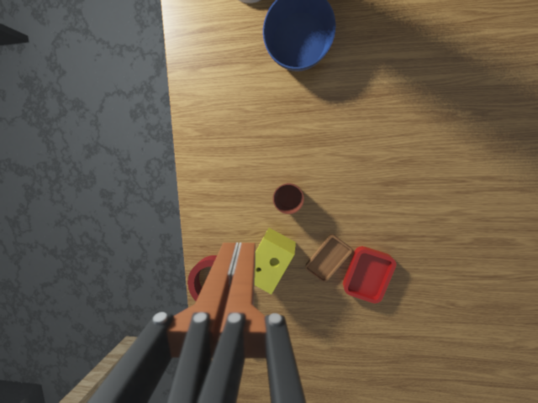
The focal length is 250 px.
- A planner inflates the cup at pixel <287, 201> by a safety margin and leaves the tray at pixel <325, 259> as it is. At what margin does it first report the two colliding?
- ~7.7 centimetres
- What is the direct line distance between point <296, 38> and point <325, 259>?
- ~37.3 centimetres
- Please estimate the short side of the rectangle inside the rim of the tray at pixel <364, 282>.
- ~5.5 centimetres
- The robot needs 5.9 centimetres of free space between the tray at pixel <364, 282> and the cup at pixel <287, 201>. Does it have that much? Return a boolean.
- True
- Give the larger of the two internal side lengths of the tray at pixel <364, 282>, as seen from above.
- ~7.6 centimetres
